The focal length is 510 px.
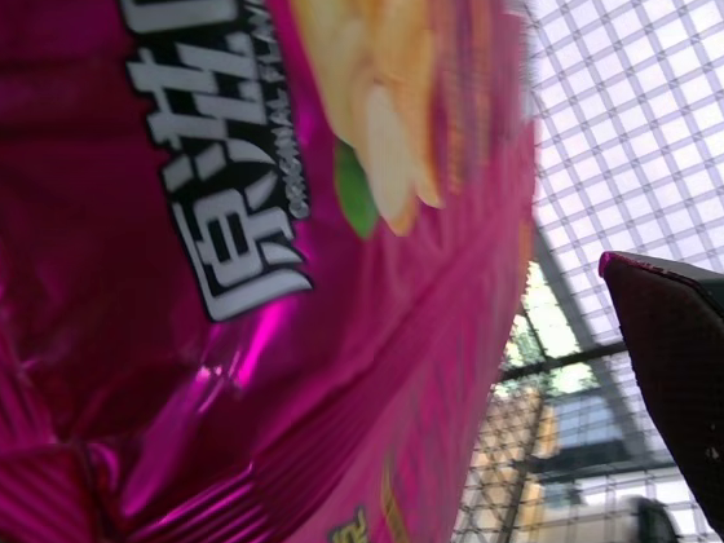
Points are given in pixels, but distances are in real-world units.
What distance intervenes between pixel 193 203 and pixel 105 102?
16 millimetres

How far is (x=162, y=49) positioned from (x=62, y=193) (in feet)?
0.071

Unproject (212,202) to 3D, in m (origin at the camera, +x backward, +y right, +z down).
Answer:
(-0.069, -0.020, -0.009)

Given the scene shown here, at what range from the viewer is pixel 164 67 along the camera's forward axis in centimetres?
6.3

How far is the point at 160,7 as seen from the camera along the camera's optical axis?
0.062m

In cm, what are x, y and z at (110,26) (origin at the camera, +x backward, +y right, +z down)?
(-5.9, -3.0, -2.9)

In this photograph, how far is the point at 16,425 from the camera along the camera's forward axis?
5.6cm

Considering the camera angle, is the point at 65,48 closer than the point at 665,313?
Yes

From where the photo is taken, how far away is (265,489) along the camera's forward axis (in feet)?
0.250

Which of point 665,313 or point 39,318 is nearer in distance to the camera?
point 39,318

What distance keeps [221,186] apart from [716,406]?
7.4cm

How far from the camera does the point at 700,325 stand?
72 millimetres

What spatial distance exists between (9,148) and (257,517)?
0.059m

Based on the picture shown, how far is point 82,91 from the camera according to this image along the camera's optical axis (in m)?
0.059

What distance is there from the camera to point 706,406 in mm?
71

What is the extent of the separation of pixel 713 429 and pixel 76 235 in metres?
0.087

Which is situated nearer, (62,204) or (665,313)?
(62,204)

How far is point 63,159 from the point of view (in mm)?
59

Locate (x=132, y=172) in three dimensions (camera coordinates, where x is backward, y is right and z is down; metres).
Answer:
(-0.063, -0.028, -0.012)

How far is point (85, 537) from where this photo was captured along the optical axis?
6.1 cm
